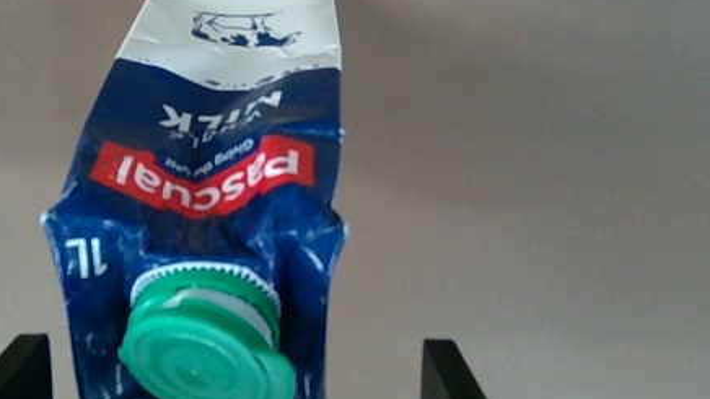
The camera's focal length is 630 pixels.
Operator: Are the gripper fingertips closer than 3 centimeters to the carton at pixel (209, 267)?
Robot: Nope.
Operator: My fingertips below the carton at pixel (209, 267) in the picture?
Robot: Yep.
